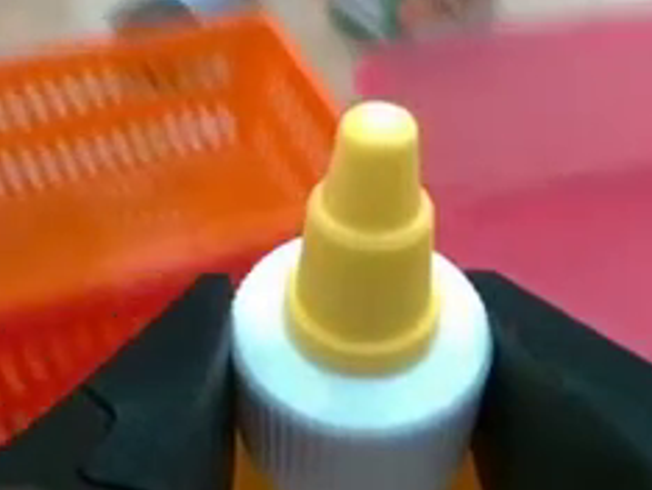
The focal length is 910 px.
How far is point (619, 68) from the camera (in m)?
0.33
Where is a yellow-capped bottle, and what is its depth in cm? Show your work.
Pixel: (358, 313)
Endpoints: (239, 375), (484, 382)
Apparent size = sqrt((484 - 239)**2 + (382 - 375)**2) = 245 px
Real size ~ 2.4 cm
Depth = focal length * real size / apparent size = 910 * 2.4 / 245 = 8.9 cm
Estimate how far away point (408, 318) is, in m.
0.09
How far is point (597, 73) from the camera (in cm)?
32.9
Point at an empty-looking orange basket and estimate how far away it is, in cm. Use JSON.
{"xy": [79, 168], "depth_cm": 33.5}
